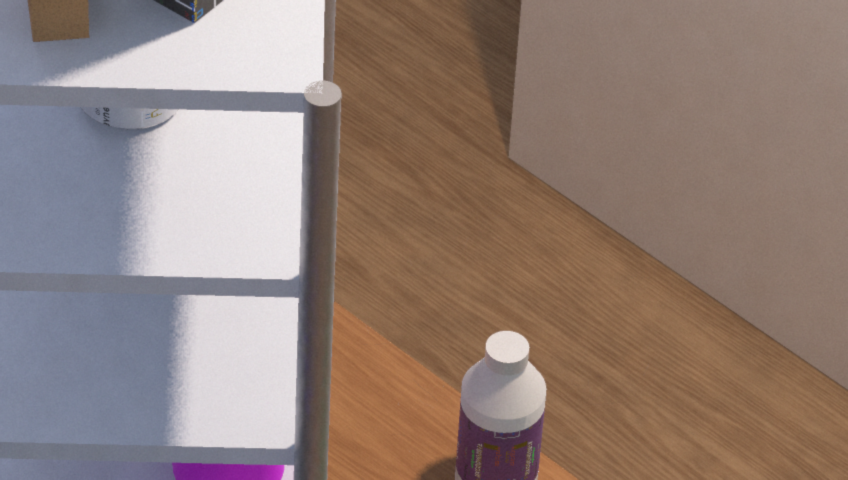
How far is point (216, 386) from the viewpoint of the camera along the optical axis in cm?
225.0

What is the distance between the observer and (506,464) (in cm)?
256.3

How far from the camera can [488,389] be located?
2.53 meters

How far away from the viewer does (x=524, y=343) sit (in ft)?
8.28

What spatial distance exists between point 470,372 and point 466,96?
64.21 inches

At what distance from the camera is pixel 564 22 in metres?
3.88

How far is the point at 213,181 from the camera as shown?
85.28 inches

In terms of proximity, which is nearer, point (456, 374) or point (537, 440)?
point (537, 440)

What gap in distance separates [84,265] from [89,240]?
0.02m

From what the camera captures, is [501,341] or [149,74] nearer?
[149,74]

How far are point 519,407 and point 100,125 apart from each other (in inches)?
18.16

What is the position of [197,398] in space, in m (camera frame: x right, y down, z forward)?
(-0.139, 0.097, 2.242)

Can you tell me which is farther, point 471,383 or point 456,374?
point 456,374

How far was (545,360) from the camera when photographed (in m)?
3.88

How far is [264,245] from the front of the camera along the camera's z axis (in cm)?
213.1

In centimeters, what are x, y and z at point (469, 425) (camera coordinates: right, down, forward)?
(3.2, 12.9, 255.0)

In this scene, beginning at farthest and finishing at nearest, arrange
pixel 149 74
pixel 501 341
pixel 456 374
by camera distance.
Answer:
pixel 456 374, pixel 501 341, pixel 149 74

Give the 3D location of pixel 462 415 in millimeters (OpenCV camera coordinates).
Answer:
(27, 122, 2556)

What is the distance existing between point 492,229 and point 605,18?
306 millimetres

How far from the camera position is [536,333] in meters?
3.90

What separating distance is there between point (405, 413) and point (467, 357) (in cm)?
121.8

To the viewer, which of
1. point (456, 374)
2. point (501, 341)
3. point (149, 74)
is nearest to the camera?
point (149, 74)

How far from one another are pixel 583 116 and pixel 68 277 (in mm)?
1881
